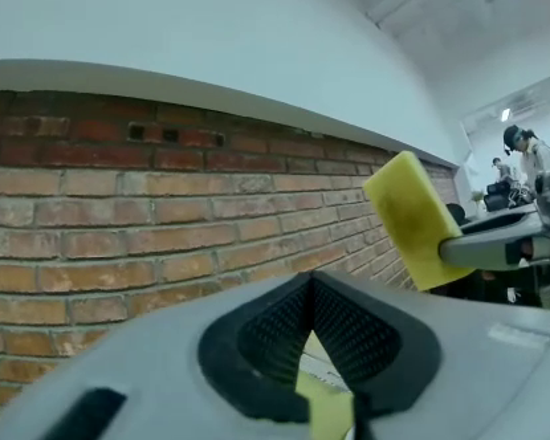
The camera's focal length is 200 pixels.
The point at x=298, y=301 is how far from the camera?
10.4 cm
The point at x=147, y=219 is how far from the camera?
37.9 cm
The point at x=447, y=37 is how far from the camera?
128.0 cm
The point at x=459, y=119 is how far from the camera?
180.4 cm
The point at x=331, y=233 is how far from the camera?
63.7 cm
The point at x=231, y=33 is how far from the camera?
35.4 cm
